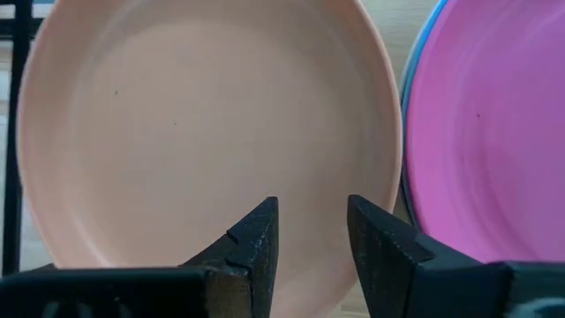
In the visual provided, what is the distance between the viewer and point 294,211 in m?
0.151

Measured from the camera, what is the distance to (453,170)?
0.134 m

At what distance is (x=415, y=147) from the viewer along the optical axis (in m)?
0.126

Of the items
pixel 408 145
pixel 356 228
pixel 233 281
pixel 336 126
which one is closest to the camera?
pixel 233 281

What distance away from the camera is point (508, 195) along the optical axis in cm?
13.9

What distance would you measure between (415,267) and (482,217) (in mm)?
102

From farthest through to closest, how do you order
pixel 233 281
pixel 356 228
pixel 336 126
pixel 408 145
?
pixel 336 126, pixel 408 145, pixel 356 228, pixel 233 281

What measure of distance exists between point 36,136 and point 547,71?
258 millimetres

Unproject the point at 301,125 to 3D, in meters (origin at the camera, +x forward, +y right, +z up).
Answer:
(0.152, 0.007, 0.018)

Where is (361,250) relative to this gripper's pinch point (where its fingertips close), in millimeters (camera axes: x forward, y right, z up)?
(-19, 13, -10)

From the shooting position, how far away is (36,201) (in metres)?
0.146

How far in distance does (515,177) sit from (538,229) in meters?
0.027

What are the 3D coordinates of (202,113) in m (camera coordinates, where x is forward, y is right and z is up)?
(0.160, -0.048, 0.026)

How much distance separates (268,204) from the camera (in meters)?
0.095

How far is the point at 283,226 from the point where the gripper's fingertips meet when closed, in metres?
0.046

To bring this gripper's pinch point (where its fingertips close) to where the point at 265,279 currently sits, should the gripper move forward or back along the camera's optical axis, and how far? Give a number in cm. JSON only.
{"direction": "back", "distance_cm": 3.7}

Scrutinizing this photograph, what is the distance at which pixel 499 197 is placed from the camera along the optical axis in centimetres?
13.9

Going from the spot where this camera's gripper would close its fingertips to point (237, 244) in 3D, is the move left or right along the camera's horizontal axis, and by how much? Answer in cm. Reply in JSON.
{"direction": "left", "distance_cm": 2.2}

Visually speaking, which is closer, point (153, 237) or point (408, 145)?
point (408, 145)

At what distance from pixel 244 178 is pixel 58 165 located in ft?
0.339

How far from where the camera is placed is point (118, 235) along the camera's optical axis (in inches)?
6.32

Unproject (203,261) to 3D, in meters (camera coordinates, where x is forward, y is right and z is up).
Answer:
(0.060, -0.018, -0.021)

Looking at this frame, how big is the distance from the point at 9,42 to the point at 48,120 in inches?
2.32

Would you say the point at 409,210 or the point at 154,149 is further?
the point at 154,149

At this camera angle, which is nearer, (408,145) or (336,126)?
(408,145)

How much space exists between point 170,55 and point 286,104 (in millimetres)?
72

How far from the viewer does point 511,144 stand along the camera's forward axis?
139 millimetres
